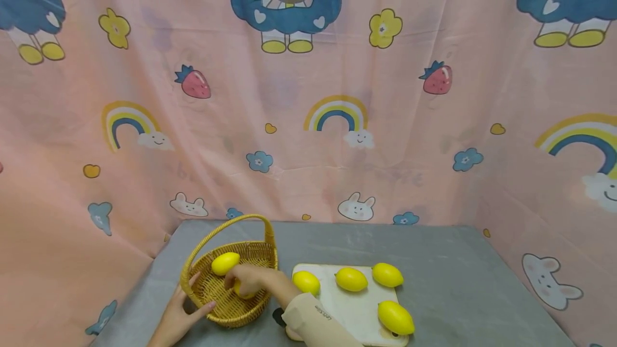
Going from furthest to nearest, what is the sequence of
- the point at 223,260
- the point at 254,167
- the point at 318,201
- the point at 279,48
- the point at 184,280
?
the point at 318,201 → the point at 254,167 → the point at 223,260 → the point at 279,48 → the point at 184,280

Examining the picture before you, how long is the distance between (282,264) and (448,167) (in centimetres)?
57.6

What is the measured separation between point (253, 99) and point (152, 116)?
27.9 centimetres

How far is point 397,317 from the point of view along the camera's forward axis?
49.3cm

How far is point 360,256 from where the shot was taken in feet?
2.213

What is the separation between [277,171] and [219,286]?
1.235 feet

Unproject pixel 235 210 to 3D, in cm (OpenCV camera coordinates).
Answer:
(-22.4, 14.3, 80.5)

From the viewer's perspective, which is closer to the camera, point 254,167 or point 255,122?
point 255,122

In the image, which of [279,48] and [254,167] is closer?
[279,48]

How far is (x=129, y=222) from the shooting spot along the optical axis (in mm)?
586

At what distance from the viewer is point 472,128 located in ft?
2.041

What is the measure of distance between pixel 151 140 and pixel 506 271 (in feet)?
3.440

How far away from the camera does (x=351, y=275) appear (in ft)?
1.907

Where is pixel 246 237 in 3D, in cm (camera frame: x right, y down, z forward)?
(-17.2, 22.8, 75.2)

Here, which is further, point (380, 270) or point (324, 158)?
point (324, 158)

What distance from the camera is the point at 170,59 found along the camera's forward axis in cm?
55.0

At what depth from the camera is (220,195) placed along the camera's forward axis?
766 millimetres

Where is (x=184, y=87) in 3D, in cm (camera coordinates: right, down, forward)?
(-28.8, -23.9, 58.2)

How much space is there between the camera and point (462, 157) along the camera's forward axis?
67.2cm

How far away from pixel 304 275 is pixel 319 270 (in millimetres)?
55

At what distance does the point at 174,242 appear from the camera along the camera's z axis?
73.2 centimetres

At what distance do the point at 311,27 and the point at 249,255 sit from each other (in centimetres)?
66.8

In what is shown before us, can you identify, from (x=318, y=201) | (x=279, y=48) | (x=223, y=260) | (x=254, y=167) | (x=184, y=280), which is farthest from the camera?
(x=318, y=201)
